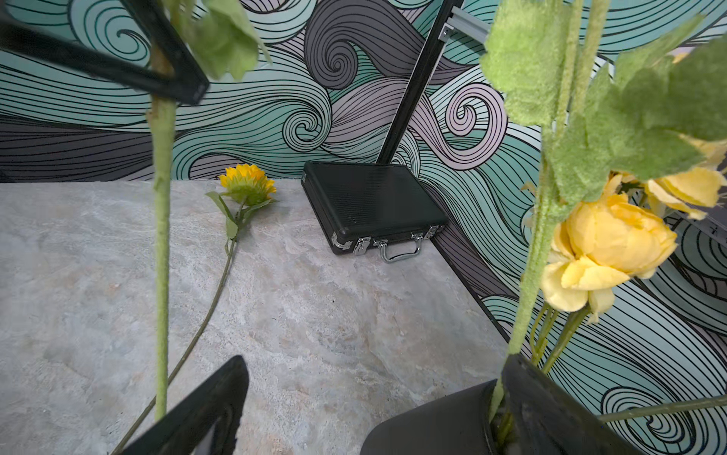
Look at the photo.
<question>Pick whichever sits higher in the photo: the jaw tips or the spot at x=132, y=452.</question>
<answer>The jaw tips</answer>
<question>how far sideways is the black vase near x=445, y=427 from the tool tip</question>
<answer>Right by 56mm</answer>
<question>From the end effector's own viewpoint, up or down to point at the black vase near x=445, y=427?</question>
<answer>Down</answer>
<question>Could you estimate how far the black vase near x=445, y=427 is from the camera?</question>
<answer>192mm</answer>
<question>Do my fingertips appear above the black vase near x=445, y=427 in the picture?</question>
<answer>Yes</answer>
